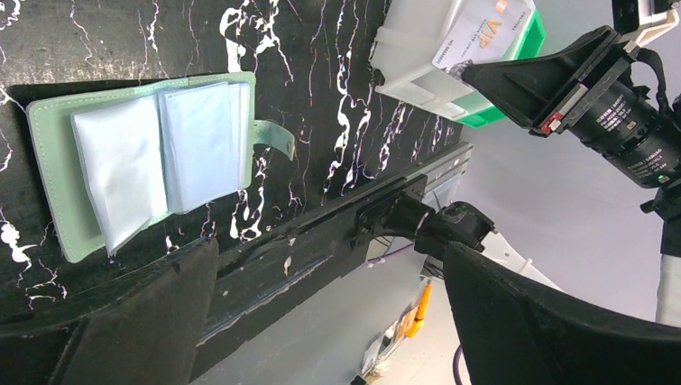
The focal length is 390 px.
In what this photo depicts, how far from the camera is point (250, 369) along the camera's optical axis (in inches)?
19.61

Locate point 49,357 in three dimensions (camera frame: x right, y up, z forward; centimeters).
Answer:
(-4.6, -2.6, 6.0)

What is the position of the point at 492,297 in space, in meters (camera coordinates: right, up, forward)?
(0.040, -0.028, 0.102)

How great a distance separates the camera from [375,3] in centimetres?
39.7

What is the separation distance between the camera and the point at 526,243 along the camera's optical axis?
2.647 feet

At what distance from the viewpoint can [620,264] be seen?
69.6 centimetres

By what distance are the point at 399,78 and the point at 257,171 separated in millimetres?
180

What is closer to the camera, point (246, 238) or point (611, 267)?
point (246, 238)

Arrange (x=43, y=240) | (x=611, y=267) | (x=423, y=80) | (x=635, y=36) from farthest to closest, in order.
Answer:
(x=611, y=267) > (x=423, y=80) > (x=635, y=36) > (x=43, y=240)

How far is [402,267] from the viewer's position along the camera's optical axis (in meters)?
0.813

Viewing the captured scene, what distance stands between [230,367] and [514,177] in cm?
62.3

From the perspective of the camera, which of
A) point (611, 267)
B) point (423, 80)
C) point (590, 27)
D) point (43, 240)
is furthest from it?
point (611, 267)

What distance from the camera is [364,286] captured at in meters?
0.690

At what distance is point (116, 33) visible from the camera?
225 mm

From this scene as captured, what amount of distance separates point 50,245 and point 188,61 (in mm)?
150

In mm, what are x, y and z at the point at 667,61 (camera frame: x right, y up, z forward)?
(478, 191, 573)

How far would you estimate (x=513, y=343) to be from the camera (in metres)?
0.090

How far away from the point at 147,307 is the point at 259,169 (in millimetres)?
278

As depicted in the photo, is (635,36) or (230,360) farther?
(230,360)

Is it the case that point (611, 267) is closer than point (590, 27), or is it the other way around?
point (590, 27)

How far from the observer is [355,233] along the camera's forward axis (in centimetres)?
57.4

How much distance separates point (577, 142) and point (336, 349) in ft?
1.855

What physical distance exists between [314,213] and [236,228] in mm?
118
